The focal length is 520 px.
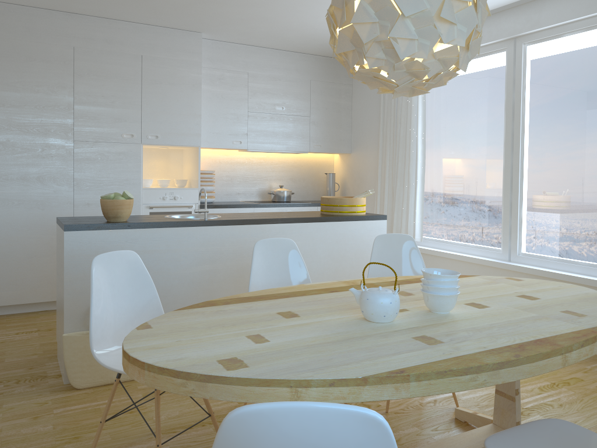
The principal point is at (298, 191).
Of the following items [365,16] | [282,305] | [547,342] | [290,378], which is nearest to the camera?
[290,378]

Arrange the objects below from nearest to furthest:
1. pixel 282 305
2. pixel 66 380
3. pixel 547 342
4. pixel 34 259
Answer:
pixel 547 342
pixel 282 305
pixel 66 380
pixel 34 259

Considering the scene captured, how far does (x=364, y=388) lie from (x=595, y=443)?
779 millimetres

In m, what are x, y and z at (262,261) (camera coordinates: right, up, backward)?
(-0.20, -0.39, -2.87)

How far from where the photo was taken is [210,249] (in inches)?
137

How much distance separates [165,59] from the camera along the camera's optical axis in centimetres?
508

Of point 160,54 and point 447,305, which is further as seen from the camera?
point 160,54

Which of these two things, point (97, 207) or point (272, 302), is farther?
point (97, 207)

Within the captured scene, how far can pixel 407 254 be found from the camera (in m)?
3.25

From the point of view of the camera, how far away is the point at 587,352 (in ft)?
5.63

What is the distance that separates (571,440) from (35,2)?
4781 millimetres

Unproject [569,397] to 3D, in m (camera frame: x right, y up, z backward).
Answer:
(1.56, -1.19, -2.98)

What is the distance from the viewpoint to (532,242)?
4.29m

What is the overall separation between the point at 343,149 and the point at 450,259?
2.04 m

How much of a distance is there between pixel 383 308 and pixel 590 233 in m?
2.77

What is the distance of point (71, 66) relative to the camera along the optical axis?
15.3 ft

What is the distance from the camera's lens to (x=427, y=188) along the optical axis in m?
5.39

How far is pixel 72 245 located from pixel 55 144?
1927 mm

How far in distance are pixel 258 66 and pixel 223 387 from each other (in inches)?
190

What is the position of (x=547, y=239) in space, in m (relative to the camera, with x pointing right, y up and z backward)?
(2.01, -0.39, -4.17)

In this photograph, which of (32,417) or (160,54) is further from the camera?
(160,54)

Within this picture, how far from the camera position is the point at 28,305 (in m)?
4.64

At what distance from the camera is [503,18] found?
4.43 metres
